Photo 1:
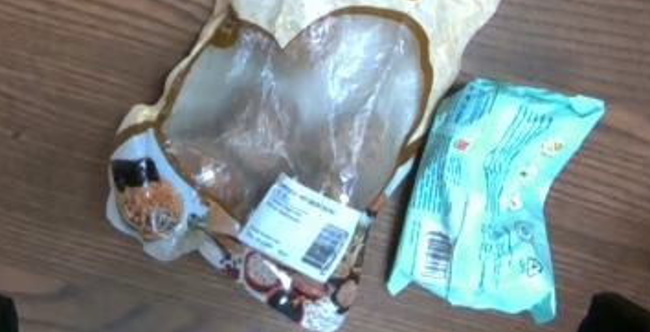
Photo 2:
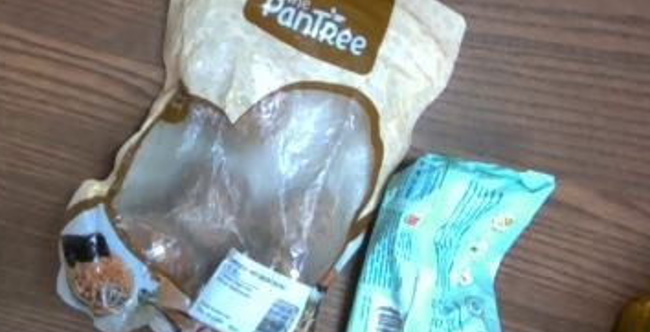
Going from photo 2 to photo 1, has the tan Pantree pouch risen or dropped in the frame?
risen
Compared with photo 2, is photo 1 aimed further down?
yes
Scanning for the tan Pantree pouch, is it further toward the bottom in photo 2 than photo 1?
yes
